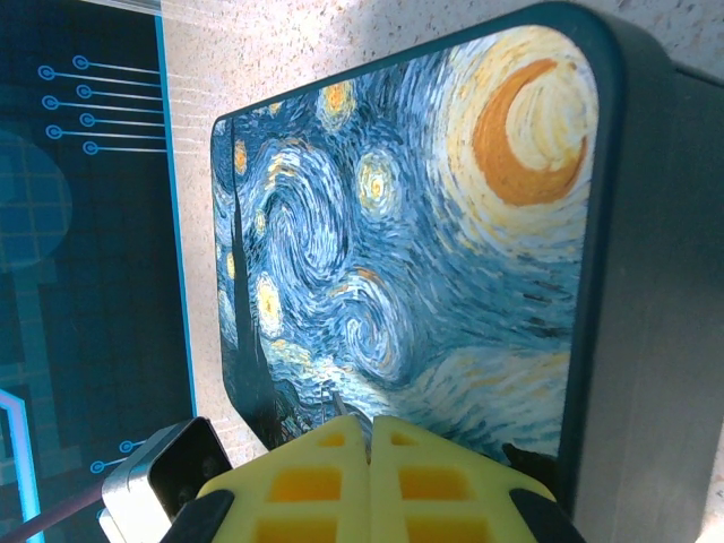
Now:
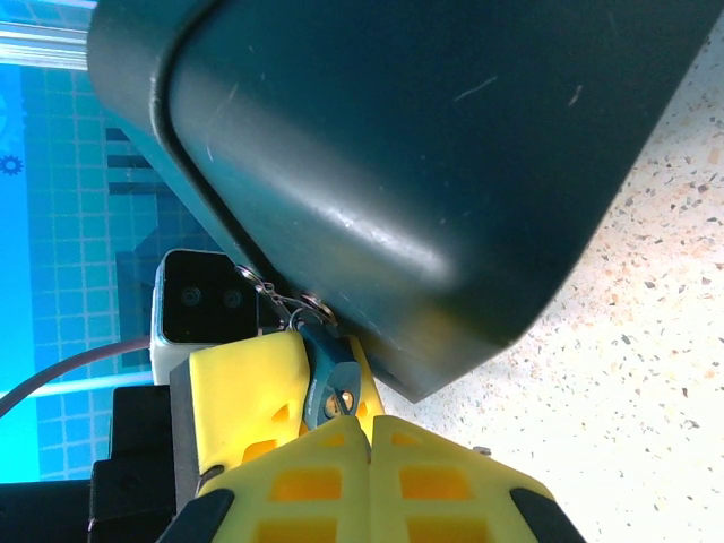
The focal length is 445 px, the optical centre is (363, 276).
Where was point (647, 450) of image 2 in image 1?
out of view
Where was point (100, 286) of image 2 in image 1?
out of view
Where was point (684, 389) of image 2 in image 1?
out of view
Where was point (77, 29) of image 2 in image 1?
out of view
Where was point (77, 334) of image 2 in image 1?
out of view
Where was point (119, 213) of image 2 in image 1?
out of view
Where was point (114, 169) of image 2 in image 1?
out of view
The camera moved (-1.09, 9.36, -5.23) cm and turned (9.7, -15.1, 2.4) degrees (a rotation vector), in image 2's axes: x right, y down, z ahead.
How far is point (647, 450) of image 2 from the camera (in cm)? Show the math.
In image 1: out of view, so can't triangulate
Depth by eye: about 18.2 cm
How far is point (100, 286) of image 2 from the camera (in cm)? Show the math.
In image 1: out of view, so can't triangulate
Depth by eye: about 65.7 cm
